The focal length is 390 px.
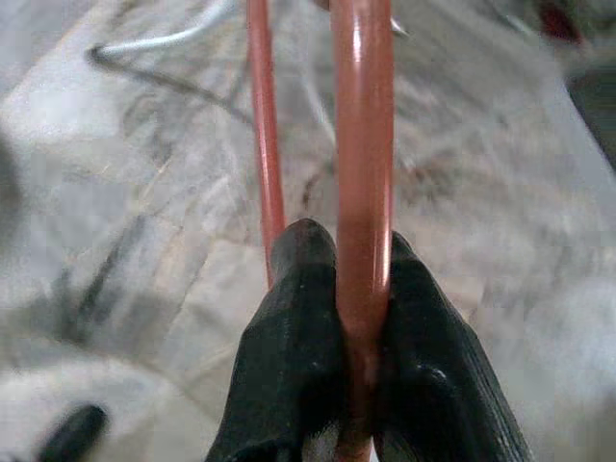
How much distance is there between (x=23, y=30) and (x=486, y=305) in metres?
1.229

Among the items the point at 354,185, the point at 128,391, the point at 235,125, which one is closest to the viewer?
the point at 354,185

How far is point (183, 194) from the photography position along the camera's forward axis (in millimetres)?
805

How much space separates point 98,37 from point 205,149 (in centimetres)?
32.9

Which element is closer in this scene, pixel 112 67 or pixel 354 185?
pixel 354 185

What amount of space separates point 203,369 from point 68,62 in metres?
0.679

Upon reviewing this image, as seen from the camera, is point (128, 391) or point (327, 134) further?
point (327, 134)

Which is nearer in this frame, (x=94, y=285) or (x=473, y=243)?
(x=94, y=285)

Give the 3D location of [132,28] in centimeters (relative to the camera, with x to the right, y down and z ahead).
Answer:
(-38.9, -44.2, 85.8)

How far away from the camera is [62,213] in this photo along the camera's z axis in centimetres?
72.3

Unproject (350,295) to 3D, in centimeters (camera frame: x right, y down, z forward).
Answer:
(0.7, 1.1, 6.1)

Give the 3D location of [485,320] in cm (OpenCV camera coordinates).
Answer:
(46.3, 24.3, 101.1)

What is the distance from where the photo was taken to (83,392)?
0.671 meters

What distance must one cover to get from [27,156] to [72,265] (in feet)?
0.736

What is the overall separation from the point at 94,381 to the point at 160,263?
23.2 cm

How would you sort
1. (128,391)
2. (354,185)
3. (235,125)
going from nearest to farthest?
(354,185) < (128,391) < (235,125)

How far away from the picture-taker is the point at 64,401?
658mm

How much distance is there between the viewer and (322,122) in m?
0.963

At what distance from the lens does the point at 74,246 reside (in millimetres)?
717

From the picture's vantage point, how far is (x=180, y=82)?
0.864m

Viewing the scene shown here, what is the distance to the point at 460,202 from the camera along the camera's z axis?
1070 millimetres

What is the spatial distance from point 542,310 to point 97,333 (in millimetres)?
1118

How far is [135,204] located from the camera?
76.9cm
